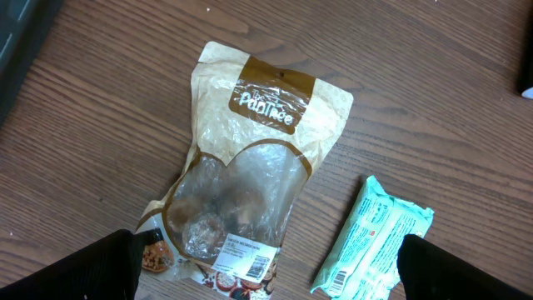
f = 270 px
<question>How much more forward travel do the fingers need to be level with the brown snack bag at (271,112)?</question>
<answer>About 171 mm</answer>
